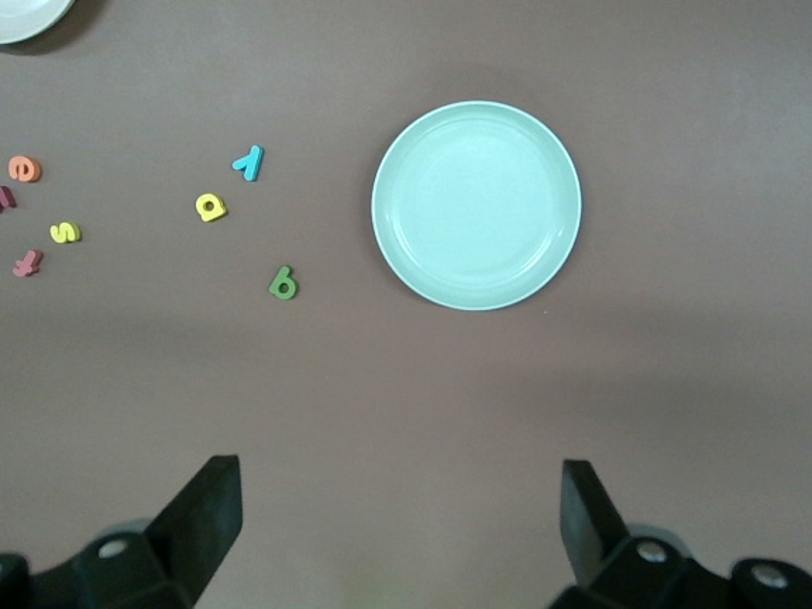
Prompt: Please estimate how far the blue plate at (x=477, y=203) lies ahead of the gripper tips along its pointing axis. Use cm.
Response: About 38.4 cm

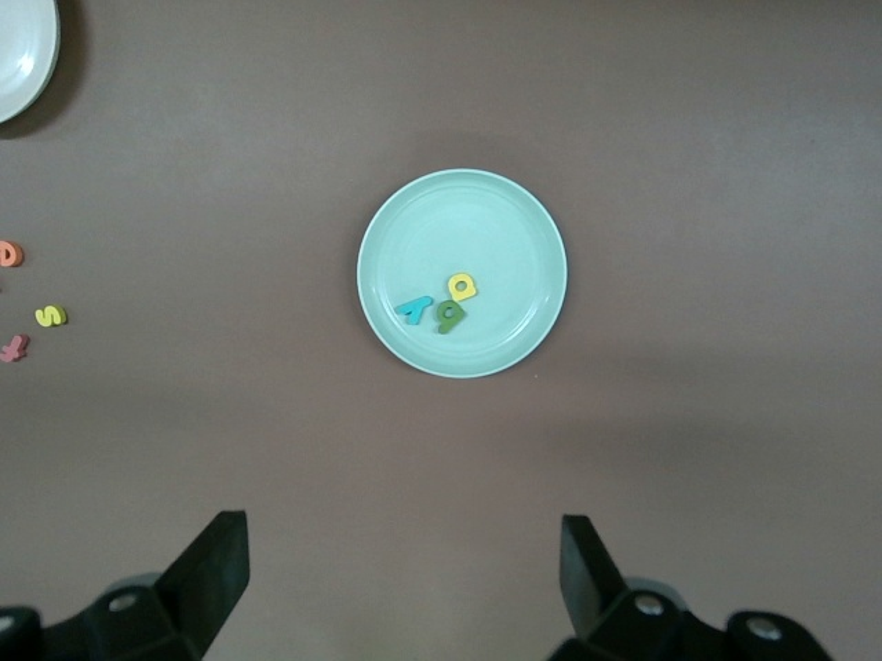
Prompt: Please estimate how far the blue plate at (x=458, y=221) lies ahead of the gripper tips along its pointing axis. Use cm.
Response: About 36.7 cm

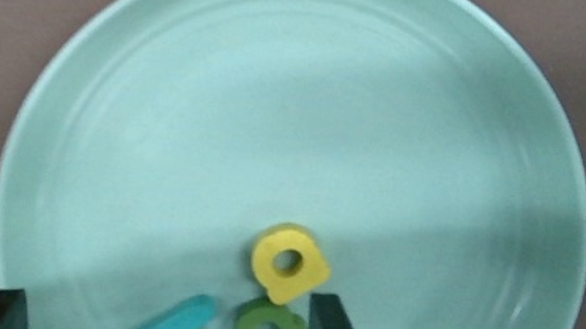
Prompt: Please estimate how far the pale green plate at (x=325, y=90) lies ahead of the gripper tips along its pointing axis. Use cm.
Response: About 5.8 cm

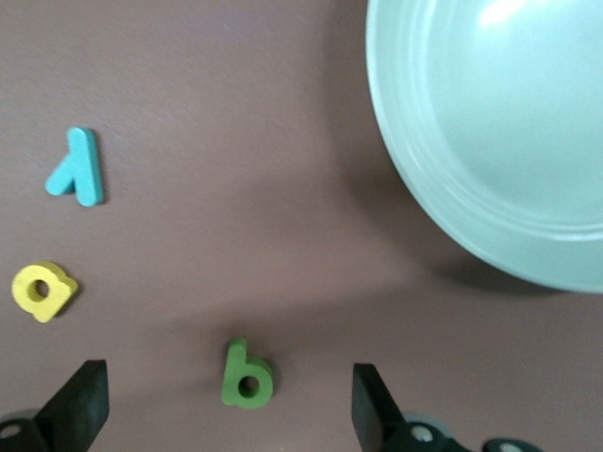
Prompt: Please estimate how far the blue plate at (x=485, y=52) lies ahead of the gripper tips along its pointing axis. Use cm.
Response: About 2.1 cm

